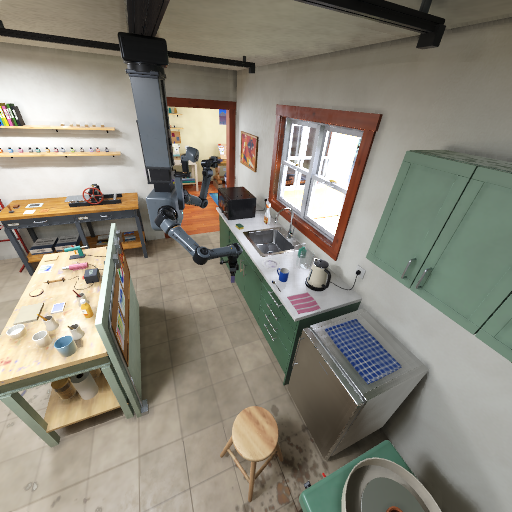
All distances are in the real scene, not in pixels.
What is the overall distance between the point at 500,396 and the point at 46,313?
268.3 cm

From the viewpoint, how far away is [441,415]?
144.4 centimetres

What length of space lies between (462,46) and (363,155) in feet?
2.109

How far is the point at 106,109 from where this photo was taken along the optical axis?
302.1cm

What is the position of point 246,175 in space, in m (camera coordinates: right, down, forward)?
(-0.148, -1.251, 3.678)

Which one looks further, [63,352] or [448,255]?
[63,352]

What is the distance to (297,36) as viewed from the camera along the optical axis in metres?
1.412

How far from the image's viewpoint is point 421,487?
1069 millimetres

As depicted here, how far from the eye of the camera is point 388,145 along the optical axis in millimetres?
1467

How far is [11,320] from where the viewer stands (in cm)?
155.4

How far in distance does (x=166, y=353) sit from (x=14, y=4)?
256.8 centimetres

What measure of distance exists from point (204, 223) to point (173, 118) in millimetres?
3044

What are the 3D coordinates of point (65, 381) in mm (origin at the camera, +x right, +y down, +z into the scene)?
(-1364, 899, 1695)

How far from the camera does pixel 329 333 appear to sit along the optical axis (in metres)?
1.635

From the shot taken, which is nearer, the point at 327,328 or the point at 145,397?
the point at 327,328

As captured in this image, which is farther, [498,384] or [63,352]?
[63,352]

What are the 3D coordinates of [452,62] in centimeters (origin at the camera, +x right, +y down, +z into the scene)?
(92.1, -90.7, 110.9)

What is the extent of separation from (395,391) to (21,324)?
91.88 inches

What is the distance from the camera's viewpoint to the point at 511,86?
94.9cm

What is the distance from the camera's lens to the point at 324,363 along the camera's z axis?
1485 millimetres

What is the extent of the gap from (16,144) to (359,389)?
14.265 ft

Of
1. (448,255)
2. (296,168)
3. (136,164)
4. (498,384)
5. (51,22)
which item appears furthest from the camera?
(136,164)

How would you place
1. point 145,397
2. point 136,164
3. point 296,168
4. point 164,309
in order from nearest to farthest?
point 145,397 → point 296,168 → point 164,309 → point 136,164
